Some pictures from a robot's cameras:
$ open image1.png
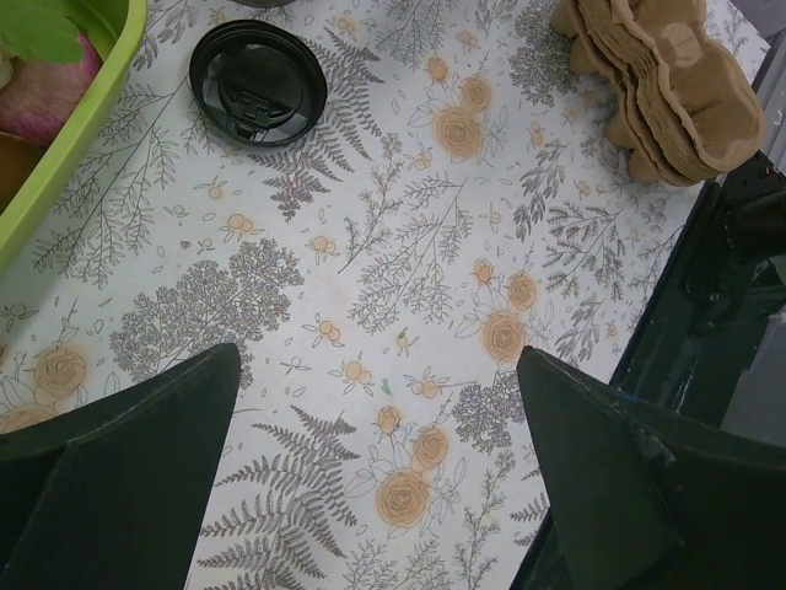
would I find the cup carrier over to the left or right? Right
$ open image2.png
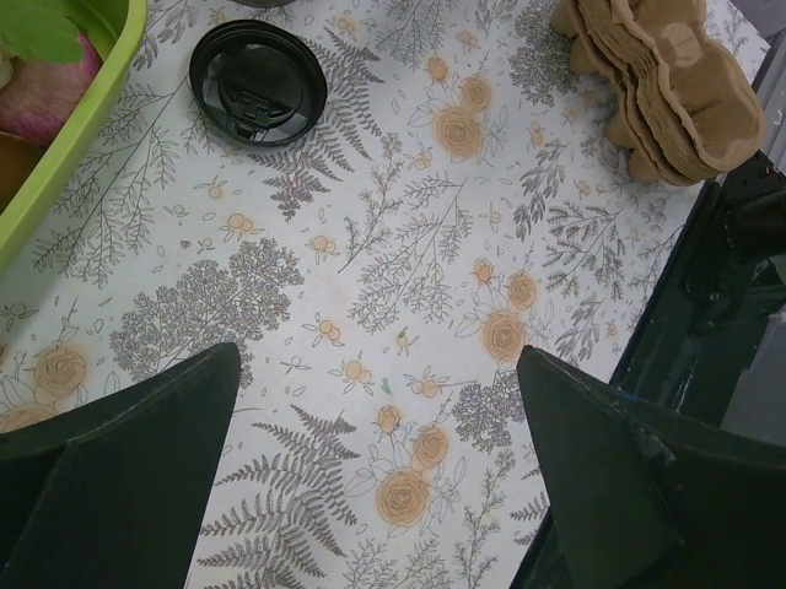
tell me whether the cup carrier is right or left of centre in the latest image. Right
